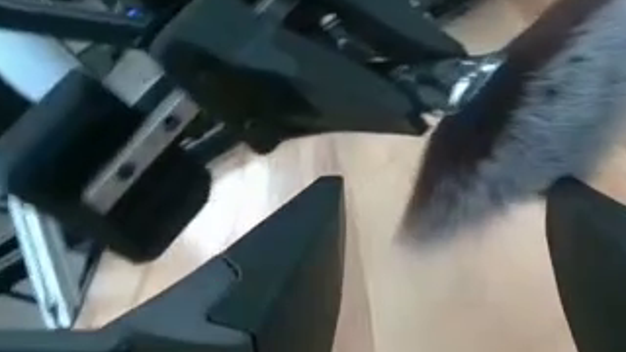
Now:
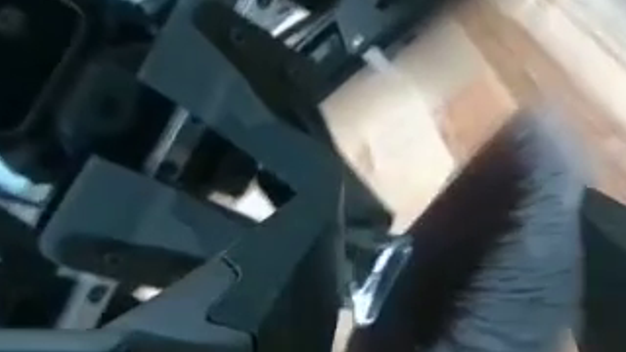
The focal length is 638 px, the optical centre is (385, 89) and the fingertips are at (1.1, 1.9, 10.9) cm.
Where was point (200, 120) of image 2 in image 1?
out of view
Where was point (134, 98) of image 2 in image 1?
out of view
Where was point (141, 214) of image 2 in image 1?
[244, 40]
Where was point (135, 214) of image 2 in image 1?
[239, 39]
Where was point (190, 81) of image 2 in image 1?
out of view
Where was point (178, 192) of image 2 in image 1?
[280, 29]
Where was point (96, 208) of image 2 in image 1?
[206, 26]
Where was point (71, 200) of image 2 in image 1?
[184, 16]
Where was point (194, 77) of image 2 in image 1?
out of view
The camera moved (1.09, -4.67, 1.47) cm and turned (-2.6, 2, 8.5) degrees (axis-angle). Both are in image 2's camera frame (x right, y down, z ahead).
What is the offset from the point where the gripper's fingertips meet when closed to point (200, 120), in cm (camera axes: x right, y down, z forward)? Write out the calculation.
In image 1: out of view, so can't triangulate
Depth by eye ≈ 16.6 cm
Right of the camera = (x - centre x) · depth / focal length = (200 - 385) · 16.6 / 638 = -4.8 cm
Down from the camera = (y - centre y) · depth / focal length = (120 - 89) · 16.6 / 638 = 0.8 cm
Offset = (right, down, depth) - fingertips = (-4.8, 0.8, 16.6) - (1.1, 1.9, 10.9) = (-5.9, -1.1, 5.7) cm
Between the fingers? no
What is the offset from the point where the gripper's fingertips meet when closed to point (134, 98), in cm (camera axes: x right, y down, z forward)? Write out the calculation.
In image 1: out of view, so can't triangulate
Depth by eye ≈ 16.8 cm
Right of the camera = (x - centre x) · depth / focal length = (134 - 385) · 16.8 / 638 = -6.6 cm
Down from the camera = (y - centre y) · depth / focal length = (98 - 89) · 16.8 / 638 = 0.2 cm
Offset = (right, down, depth) - fingertips = (-6.6, 0.2, 16.8) - (1.1, 1.9, 10.9) = (-7.7, -1.7, 5.9) cm
Between the fingers? no
